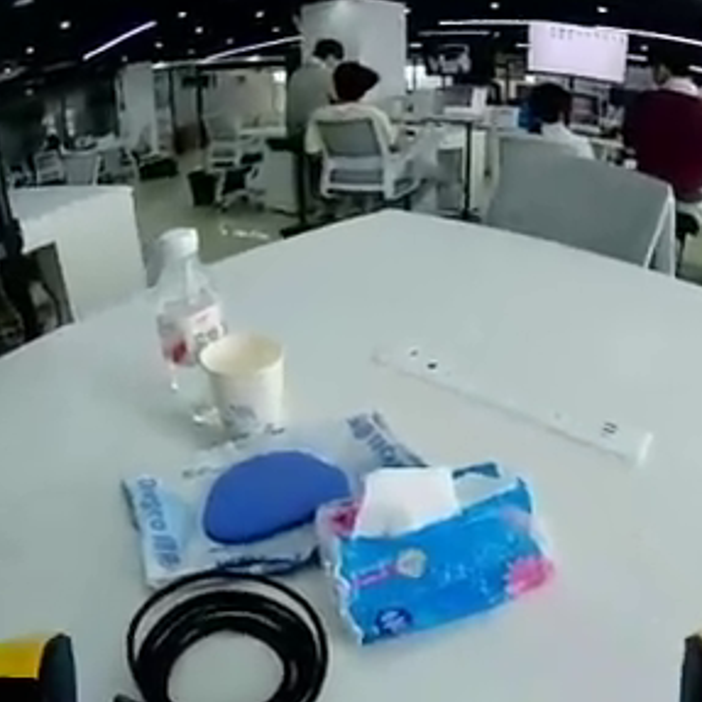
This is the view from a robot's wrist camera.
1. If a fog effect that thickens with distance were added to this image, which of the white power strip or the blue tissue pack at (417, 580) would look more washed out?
The white power strip.
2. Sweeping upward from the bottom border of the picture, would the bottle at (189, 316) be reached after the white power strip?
Yes.
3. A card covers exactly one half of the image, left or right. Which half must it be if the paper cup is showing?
Right.
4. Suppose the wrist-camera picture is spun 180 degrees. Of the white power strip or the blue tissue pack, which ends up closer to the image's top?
The blue tissue pack.
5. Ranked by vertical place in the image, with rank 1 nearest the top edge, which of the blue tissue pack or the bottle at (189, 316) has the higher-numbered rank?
The blue tissue pack.
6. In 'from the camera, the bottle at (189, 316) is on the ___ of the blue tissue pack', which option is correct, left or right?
Left.
